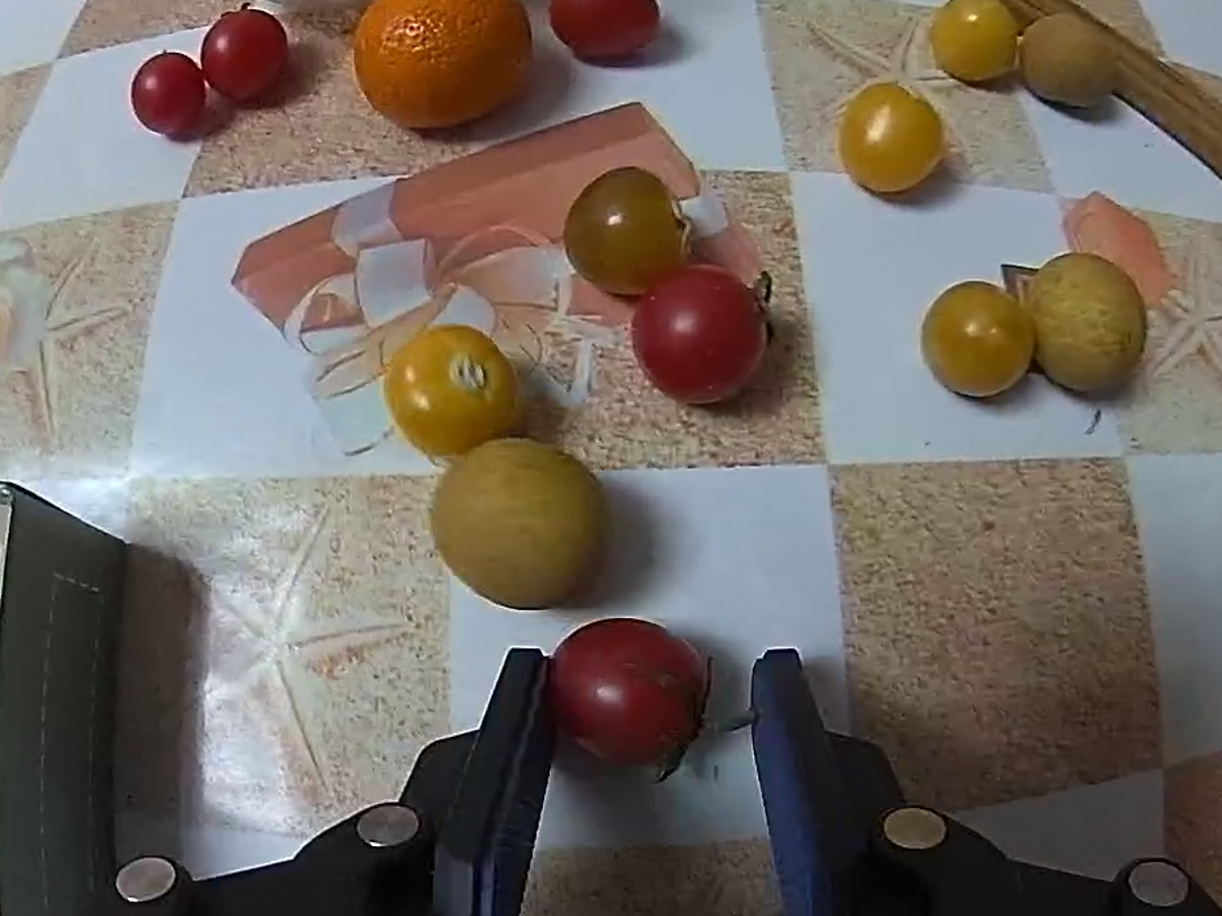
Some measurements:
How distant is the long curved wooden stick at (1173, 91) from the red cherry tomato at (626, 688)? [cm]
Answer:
Around 20.8 centimeters.
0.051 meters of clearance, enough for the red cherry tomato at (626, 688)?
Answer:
yep
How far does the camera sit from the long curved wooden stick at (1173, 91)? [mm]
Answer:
173 millimeters.
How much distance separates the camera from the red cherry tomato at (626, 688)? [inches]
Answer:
Its depth is about 4.3 inches.
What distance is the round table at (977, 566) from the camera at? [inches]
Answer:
5.5 inches or so.
